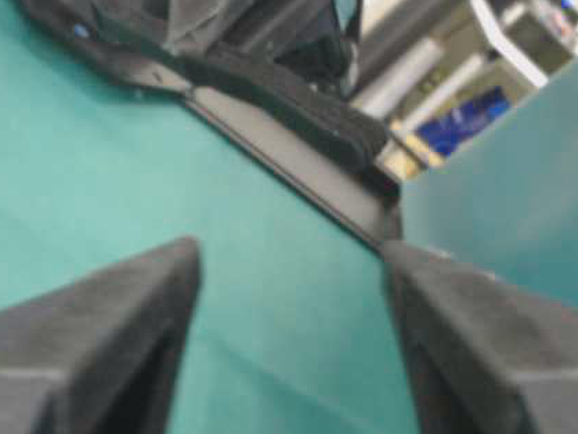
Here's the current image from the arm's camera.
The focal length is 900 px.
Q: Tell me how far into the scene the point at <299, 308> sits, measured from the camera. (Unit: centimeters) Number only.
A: 71.4
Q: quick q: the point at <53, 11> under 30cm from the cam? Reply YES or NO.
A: NO
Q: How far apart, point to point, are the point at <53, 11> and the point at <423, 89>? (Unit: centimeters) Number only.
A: 205.2
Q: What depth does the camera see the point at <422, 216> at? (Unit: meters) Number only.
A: 0.896
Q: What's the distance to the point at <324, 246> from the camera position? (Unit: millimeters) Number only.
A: 821
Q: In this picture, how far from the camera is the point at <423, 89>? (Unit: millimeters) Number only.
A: 2640
